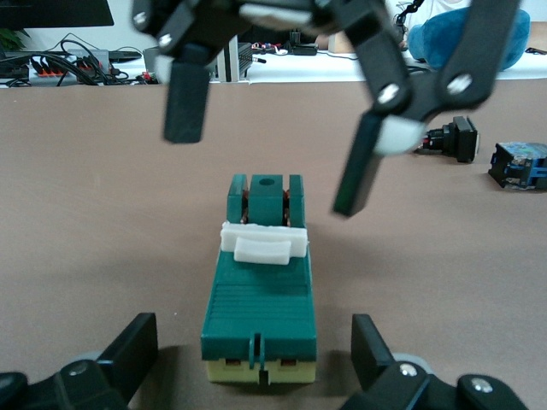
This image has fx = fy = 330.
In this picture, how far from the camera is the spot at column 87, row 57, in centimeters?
Maybe 74.2 cm.

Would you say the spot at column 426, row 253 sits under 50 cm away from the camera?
yep

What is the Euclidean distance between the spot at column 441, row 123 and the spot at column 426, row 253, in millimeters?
Around 300 mm.

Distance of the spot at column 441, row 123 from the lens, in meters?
The camera is 0.440 m from the spot at column 441, row 123.

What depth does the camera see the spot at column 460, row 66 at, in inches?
I'd say 4.1 in.

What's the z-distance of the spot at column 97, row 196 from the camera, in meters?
The spot at column 97, row 196 sits about 0.274 m away.

